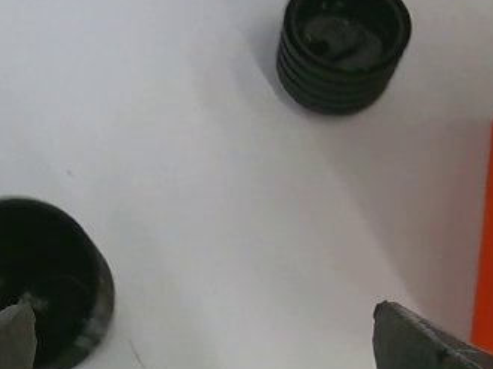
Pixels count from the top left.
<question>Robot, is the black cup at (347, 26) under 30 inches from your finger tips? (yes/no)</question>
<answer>Yes.</answer>
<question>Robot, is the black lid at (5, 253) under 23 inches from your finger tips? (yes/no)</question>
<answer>Yes.</answer>
